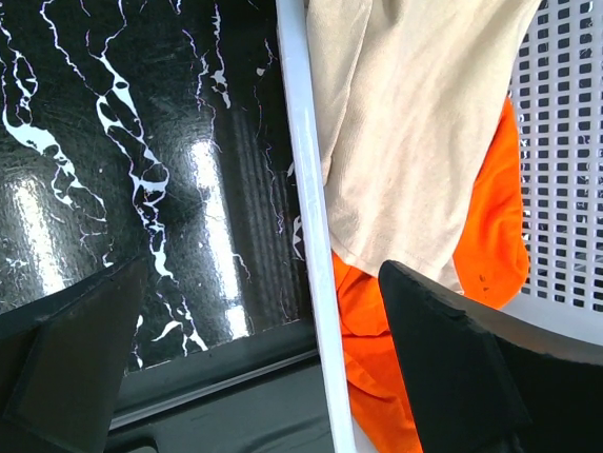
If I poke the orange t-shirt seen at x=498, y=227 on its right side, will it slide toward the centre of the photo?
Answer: yes
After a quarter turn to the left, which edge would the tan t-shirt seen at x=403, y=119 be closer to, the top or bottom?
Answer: top
